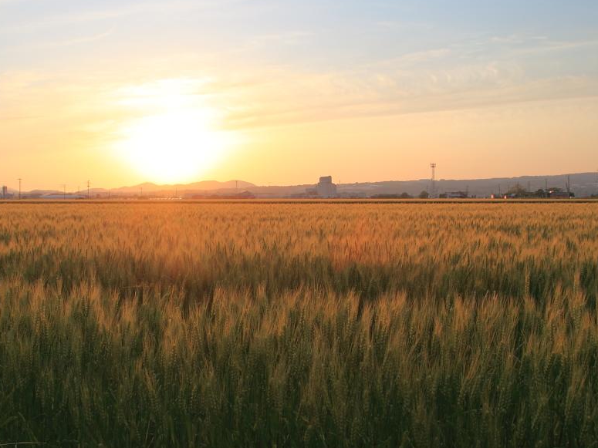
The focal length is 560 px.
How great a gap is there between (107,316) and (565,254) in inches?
232

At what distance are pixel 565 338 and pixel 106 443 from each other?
6.87 feet

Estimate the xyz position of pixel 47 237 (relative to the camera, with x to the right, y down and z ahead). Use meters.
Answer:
(-4.39, 0.23, 9.55)

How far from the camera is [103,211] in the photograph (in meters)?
23.5

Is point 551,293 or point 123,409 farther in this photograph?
point 551,293

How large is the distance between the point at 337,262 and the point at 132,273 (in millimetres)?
2140

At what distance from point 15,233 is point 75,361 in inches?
364

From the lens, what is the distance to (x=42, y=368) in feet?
7.55

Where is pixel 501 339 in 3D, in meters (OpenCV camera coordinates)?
(0.93, 0.53, 2.69)

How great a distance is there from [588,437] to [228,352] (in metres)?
1.40

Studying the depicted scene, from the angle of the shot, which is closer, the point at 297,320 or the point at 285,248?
the point at 297,320

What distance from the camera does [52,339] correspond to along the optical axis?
2694mm

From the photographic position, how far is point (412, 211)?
925 inches

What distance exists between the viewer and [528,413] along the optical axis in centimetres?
210

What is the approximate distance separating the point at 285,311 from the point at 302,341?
42 centimetres

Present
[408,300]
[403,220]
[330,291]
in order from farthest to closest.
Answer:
[403,220]
[408,300]
[330,291]

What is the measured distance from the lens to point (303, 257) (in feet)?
20.9

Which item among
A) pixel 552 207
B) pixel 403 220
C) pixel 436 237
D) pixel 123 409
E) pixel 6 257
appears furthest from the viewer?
pixel 552 207

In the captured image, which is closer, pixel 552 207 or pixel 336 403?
pixel 336 403

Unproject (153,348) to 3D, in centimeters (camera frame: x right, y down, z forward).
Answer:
(-67, 56, 255)

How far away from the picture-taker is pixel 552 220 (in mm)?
15889

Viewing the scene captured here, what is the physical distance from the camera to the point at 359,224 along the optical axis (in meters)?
13.0

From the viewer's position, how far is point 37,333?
9.01 ft
